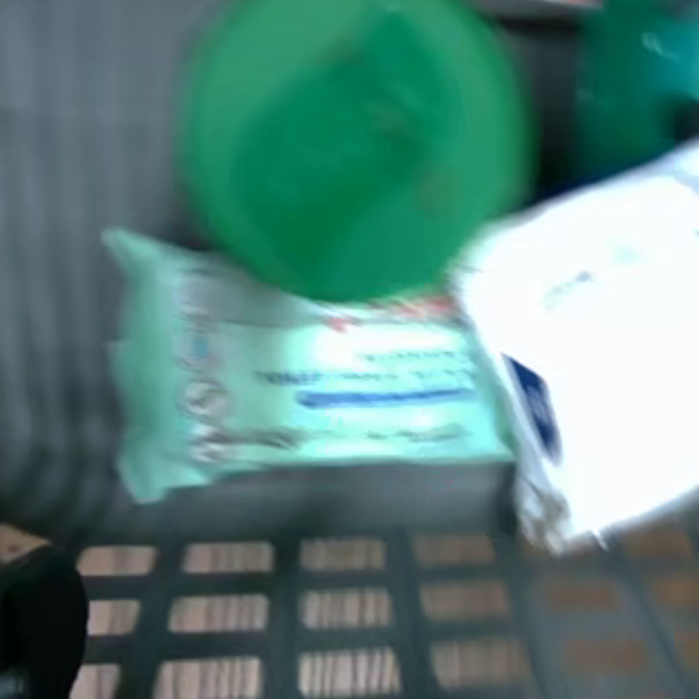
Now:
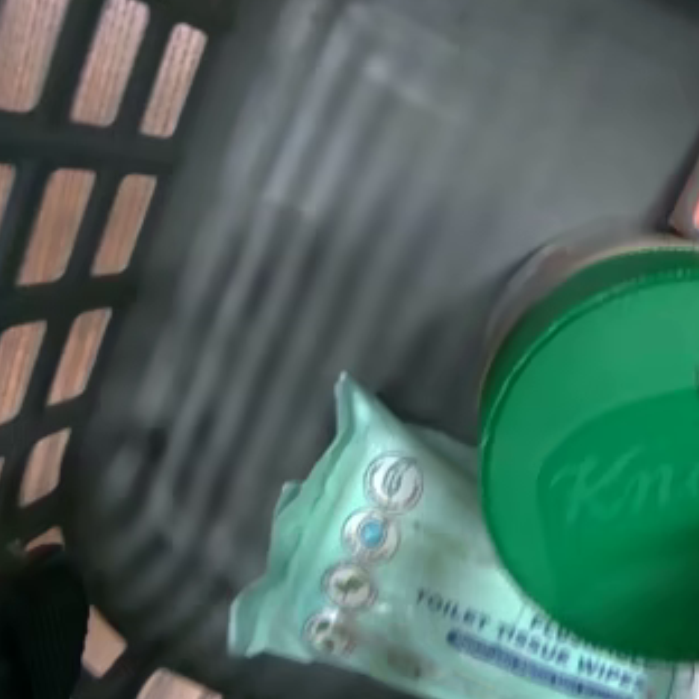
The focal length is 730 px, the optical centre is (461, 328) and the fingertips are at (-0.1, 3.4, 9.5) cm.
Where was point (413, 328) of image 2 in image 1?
[162, 172]
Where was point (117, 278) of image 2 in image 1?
out of view
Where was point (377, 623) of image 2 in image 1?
[242, 418]
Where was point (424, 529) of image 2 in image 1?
[237, 322]
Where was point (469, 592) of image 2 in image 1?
[296, 358]
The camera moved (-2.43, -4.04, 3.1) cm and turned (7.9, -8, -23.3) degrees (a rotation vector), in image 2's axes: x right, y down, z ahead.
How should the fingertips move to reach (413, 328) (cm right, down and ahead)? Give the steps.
In image 1: (162, 172)
Lens distortion: small
With the camera's turn undone = (162, 172) rotated by (-7.9, 8, 23.3) degrees = (339, 198)
Shift in y = 198 - 328 = -130 px
Pixels from centre = 198 - 328 = -130 px
Depth = (focal length * move down - pixels from centre * move ahead) / shift = (730 * (-4.04) - (-130) * 3.1) / (-130) = (-2949.2 - (-403)) / (-130) = -2546.2 / (-130) = 19.6 cm
Right of the camera = (x - centre x) * depth / focal length = (413 - 461) * 19.6 / 730 = -1.3 cm
Down from the camera = (y - centre y) * depth / focal length = (328 - 328) * 19.6 / 730 = 0.0 cm
Offset = (right, down, depth) - fingertips = (-1.3, 0.0, 19.6) - (-0.1, 3.4, 9.5) = (-1.2, -3.4, 10.1) cm
Would closing now pinch that exact spot? no
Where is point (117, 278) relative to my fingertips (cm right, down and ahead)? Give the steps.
In image 1: out of view, so can't triangulate
Depth by eye ≈ 17.8 cm
Right of the camera = (x - centre x) * depth / focal length = (117 - 461) * 17.8 / 730 = -8.4 cm
Down from the camera = (y - centre y) * depth / focal length = (278 - 328) * 17.8 / 730 = -1.2 cm
Offset = (right, down, depth) - fingertips = (-8.4, -1.2, 17.8) - (-0.1, 3.4, 9.5) = (-8.3, -4.6, 8.3) cm
Would closing now pinch that exact spot? no
